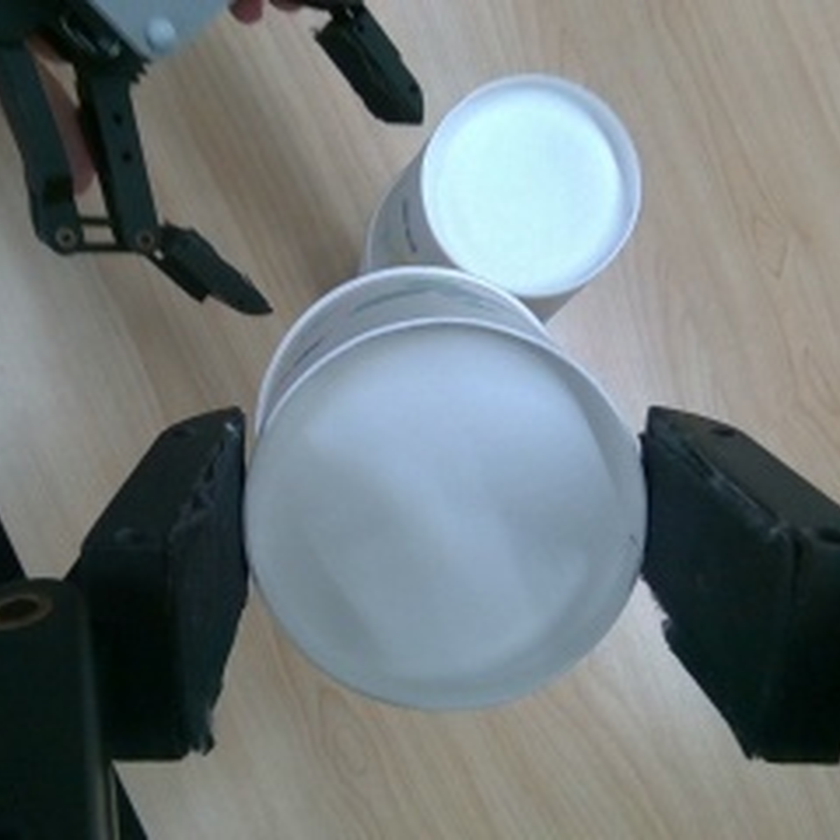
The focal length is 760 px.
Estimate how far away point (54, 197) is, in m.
0.209
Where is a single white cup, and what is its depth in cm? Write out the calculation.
Position in the image: (442, 509)
Edges: (246, 514), (642, 514)
Span in pixels = 642 - 246 = 396 px
True span ≈ 4.9 cm
Distance from the camera = focal length * true span / span in pixels = 760 * 4.9 / 396 = 9.4 cm
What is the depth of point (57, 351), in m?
0.349
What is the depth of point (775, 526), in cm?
7.4
